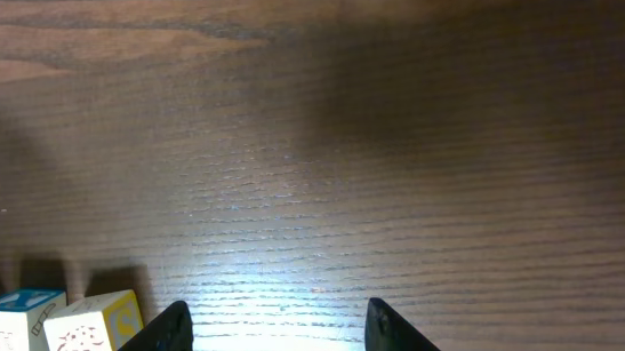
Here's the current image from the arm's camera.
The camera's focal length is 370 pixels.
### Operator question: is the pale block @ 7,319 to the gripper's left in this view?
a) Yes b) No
a

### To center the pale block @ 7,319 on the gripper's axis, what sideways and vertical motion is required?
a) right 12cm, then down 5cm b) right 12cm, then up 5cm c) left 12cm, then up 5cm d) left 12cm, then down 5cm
d

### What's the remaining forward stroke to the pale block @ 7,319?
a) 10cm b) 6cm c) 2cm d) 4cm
b

